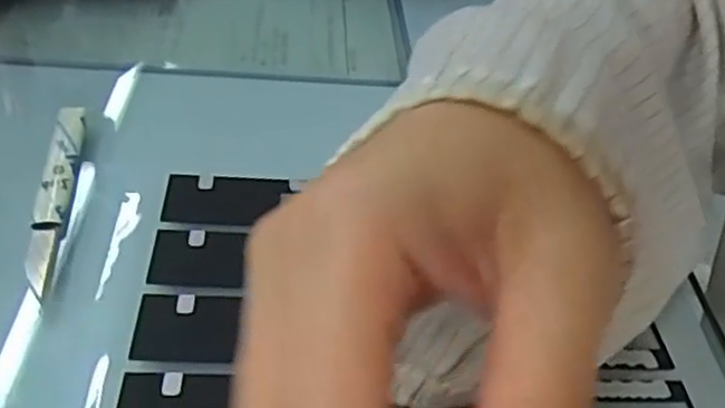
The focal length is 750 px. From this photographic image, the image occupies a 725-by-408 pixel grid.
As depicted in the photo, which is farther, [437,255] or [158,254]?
[158,254]

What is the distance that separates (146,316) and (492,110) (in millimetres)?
150

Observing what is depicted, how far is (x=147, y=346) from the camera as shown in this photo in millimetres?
239

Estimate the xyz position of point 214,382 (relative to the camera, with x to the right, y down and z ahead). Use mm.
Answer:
(-45, 55, 230)

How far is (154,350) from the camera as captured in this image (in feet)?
0.781

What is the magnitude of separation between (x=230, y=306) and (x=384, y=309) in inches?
5.26

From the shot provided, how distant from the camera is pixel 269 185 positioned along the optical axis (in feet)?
1.003

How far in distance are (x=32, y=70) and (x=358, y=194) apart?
0.941ft

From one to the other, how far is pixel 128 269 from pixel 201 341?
4.4 centimetres

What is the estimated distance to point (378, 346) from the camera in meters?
0.131

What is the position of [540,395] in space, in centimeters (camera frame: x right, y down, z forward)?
(3.1, 3.3, 13.0)

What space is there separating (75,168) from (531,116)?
208 millimetres

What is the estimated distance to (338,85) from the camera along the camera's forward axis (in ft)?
1.243

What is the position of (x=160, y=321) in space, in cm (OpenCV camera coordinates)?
(-6.7, 3.9, 24.7)

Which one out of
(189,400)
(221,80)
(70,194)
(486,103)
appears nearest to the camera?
(486,103)

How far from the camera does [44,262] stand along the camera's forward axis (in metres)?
0.258

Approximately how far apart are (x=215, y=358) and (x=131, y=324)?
0.032m

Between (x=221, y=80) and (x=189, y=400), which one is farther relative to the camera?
(x=221, y=80)

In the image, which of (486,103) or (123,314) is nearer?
(486,103)

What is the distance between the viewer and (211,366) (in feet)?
0.769

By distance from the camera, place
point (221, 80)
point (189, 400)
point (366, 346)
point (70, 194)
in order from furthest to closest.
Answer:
point (221, 80) > point (70, 194) > point (189, 400) > point (366, 346)

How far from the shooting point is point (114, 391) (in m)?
0.223

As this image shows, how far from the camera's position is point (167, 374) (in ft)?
0.754
